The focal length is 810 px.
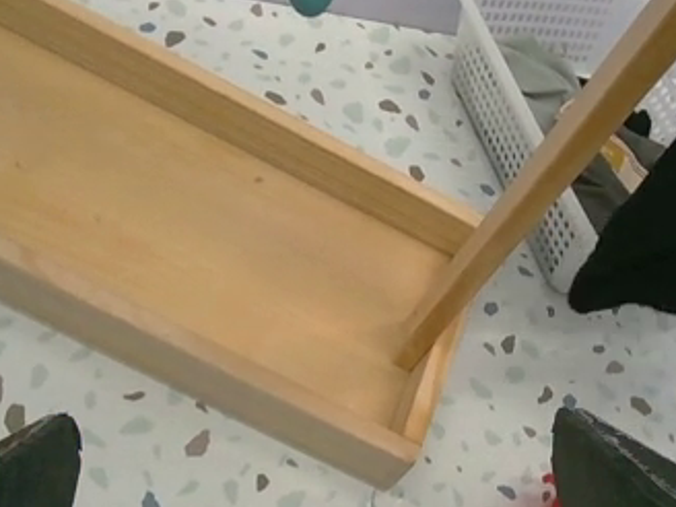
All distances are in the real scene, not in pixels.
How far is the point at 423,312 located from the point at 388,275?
9.4 cm

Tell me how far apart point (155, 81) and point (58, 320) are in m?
0.227

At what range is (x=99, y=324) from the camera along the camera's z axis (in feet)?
1.715

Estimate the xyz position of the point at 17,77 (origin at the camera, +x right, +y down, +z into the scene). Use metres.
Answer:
(-0.256, -0.141, 0.655)

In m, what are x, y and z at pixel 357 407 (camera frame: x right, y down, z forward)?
(0.014, 0.112, 0.579)

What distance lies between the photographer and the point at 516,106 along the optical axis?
674 mm

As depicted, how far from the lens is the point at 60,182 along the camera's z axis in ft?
2.003

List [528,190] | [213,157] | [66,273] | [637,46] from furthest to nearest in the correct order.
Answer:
[213,157], [66,273], [528,190], [637,46]

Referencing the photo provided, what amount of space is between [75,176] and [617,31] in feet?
1.956

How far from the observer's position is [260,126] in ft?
2.166

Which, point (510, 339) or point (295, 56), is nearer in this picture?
point (510, 339)

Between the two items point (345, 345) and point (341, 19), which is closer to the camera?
point (345, 345)

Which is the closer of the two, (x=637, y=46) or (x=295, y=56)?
(x=637, y=46)

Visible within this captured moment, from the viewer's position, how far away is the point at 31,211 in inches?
23.18

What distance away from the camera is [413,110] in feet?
2.596

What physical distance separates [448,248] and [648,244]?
21.5 centimetres

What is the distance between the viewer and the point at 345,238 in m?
0.664

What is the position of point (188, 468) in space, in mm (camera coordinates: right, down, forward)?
(-97, 141, 520)

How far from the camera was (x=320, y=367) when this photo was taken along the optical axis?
0.588 metres

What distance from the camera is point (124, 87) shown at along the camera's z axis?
680mm

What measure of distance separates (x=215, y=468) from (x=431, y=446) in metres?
0.161

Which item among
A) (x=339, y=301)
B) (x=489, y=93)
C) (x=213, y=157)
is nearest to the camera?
(x=339, y=301)

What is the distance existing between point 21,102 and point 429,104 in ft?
1.237
